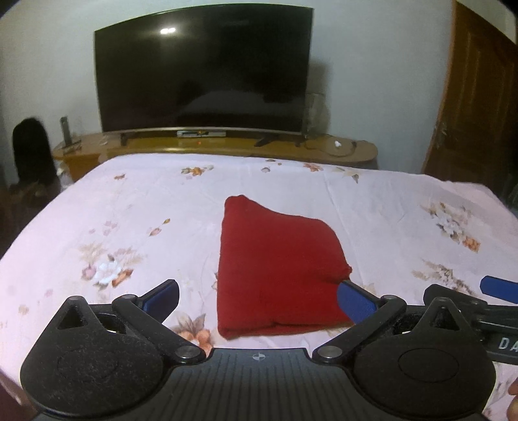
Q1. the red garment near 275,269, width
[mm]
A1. 210 mm

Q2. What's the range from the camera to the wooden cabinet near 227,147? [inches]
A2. 45.0 in

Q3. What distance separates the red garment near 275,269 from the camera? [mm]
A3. 374 mm

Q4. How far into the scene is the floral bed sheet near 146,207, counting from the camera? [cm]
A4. 55.6 cm

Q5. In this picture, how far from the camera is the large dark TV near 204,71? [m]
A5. 1.008 m

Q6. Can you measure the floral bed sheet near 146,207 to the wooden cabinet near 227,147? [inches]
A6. 26.9 in

